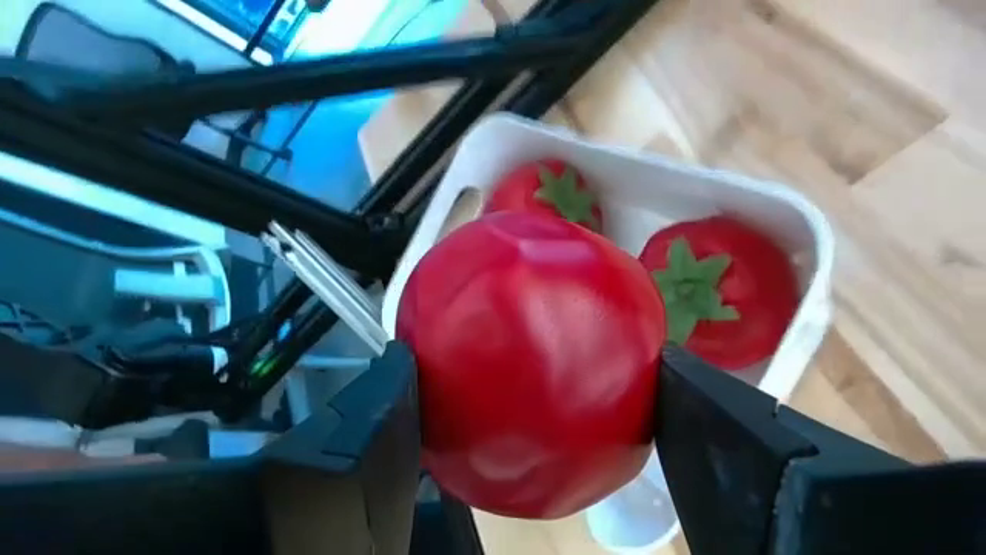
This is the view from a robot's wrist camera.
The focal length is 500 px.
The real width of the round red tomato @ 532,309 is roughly 5 cm.
